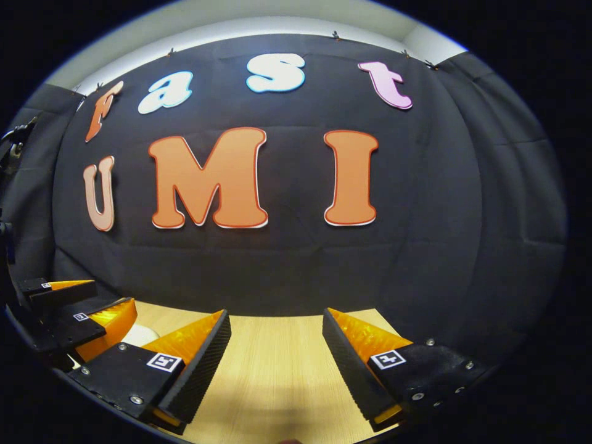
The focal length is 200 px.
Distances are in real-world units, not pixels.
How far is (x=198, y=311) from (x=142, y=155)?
2.123ft

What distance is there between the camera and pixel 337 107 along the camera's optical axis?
0.489 m

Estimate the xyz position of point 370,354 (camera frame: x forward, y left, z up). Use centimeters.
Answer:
(7.6, -4.3, -7.7)

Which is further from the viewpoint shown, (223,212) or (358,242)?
(358,242)

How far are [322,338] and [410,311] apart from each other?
41.4 cm

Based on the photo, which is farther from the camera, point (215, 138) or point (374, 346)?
point (215, 138)

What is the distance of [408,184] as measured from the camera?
0.546 metres

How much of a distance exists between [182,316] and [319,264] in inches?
20.84

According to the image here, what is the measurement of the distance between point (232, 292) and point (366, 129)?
70.8 centimetres

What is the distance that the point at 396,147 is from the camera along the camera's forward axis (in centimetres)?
52.2

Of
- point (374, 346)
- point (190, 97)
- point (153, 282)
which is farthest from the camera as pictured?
point (153, 282)

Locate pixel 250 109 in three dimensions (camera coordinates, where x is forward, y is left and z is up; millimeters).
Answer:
(471, 118, 369)

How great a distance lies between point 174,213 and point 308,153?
42.4cm

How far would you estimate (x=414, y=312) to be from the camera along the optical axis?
0.627 meters

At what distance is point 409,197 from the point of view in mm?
554

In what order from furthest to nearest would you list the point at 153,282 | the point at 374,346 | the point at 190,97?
the point at 153,282 > the point at 190,97 > the point at 374,346

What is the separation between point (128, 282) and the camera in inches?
20.50

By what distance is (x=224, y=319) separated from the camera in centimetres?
12.3

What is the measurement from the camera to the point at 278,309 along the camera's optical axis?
1.963 ft

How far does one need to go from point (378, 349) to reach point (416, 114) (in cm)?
78.4

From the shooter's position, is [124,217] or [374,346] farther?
[124,217]

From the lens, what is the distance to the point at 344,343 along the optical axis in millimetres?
93

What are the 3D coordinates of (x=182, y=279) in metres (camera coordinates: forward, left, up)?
(0.542, 0.367, -0.214)
